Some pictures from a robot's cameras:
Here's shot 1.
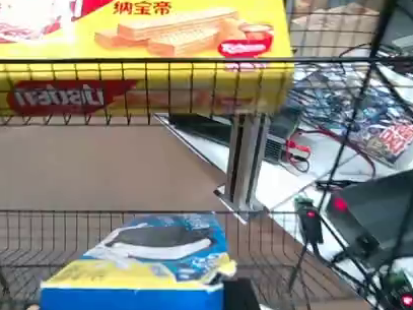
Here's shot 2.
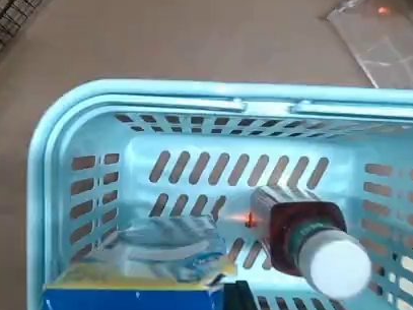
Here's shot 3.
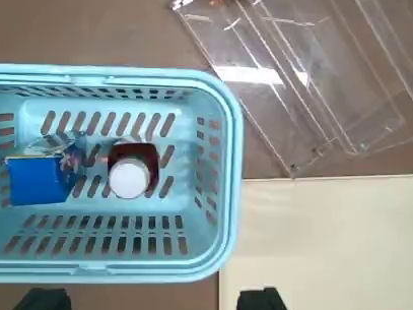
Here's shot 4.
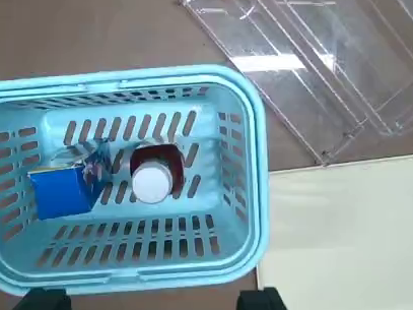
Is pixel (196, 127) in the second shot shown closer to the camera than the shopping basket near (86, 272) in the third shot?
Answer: Yes
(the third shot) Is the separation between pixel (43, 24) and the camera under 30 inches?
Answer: Yes
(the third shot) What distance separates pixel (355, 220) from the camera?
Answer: About 25.4 inches
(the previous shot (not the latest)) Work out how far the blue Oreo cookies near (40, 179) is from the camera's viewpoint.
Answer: About 15.2 inches
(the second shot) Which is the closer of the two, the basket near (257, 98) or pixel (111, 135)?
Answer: The basket near (257, 98)
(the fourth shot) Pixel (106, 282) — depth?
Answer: About 16.4 inches
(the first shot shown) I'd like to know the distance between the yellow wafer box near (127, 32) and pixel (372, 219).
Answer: About 19.6 inches
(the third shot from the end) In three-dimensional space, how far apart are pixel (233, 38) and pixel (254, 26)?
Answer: About 1.0 inches
